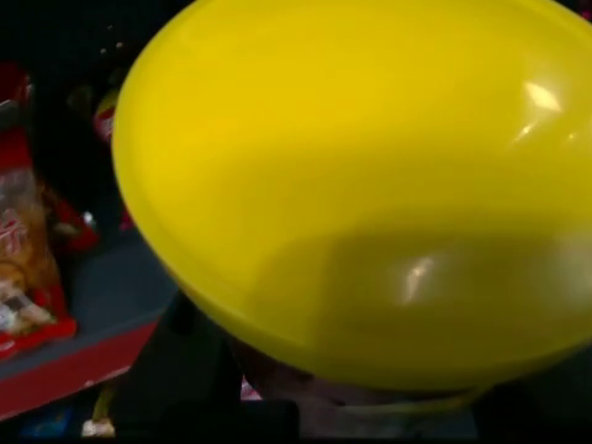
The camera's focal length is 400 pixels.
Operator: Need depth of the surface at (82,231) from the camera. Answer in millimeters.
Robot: around 543 millimeters
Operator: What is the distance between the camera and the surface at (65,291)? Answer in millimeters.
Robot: around 474 millimeters
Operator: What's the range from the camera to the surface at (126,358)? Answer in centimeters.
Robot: around 39.5 centimeters
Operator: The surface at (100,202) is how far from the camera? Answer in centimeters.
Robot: around 57.9 centimeters
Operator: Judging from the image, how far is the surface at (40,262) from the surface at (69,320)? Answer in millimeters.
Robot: around 78 millimeters
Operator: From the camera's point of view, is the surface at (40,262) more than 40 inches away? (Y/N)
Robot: N
